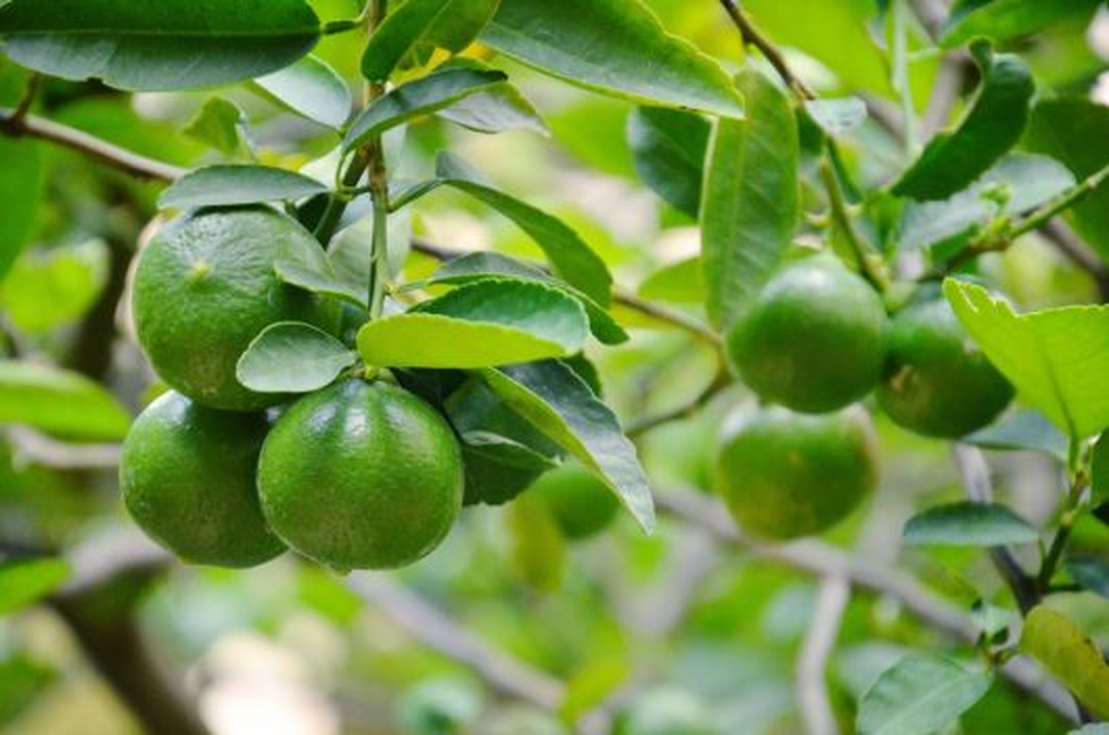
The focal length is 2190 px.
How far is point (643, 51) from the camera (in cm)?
55.2
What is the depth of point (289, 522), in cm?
52.3
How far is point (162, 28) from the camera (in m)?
0.551
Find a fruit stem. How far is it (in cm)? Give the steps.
Pixel: (850, 231)
Edge pixels: (821, 160), (881, 292)
Span in the image = √((881 - 821)² + (292 - 160)²) = 145 px
Physical span ≈ 4.5 cm
Depth = focal length · physical span / span in the image = 2190 · 4.5 / 145 = 68.0 cm
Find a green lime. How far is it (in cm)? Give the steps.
Pixel: (214, 300)
Edge pixels: (185, 394), (243, 210)
Span in the image = √((243 - 185)² + (394 - 210)²) = 193 px
Physical span ≈ 4.7 cm
Depth = focal length · physical span / span in the image = 2190 · 4.7 / 193 = 53.3 cm
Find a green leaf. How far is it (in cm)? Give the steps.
Pixel: (748, 197)
Edge pixels: (727, 325), (768, 80)
Span in the image = √((768 - 727)² + (325 - 80)²) = 248 px
Physical span ≈ 7.0 cm
Depth = focal length · physical span / span in the image = 2190 · 7.0 / 248 = 61.8 cm
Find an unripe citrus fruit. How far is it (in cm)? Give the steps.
Pixel: (360, 476)
Edge pixels: (258, 470), (461, 484)
Span in the image = √((461 - 258)² + (484 - 470)²) = 203 px
Physical span ≈ 4.9 cm
Depth = focal length · physical span / span in the image = 2190 · 4.9 / 203 = 52.9 cm
